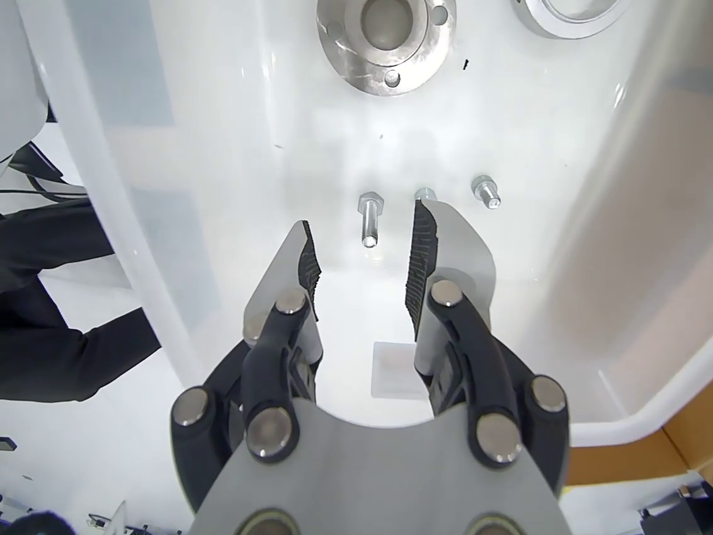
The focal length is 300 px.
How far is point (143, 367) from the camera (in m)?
1.457
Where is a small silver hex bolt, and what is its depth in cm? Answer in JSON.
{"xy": [370, 219], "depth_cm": 16.5}
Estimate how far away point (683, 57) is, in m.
0.121
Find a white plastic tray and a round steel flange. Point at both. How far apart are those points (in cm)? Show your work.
White plastic tray: at (126, 157), depth ≈ 6.7 cm
Round steel flange: at (387, 29), depth ≈ 11.1 cm
Gap across the image ≈ 8.3 cm
Depth gap = 11.1 − 6.7 = 4.4 cm
Total distance = √(gap across the image² + depth gap²) = √(8.3² + 4.4²) = 9.4 cm
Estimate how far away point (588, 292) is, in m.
0.169
